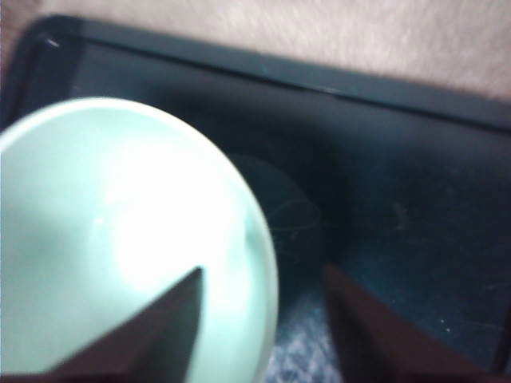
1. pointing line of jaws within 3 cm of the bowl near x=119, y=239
no
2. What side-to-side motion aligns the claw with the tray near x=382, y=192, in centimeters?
That's 4.8 cm to the right.
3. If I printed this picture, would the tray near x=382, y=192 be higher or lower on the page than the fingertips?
The tray near x=382, y=192 is higher in the picture.
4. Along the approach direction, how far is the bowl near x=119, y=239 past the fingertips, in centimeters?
Close to 4.1 cm.
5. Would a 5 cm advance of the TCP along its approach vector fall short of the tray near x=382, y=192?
no
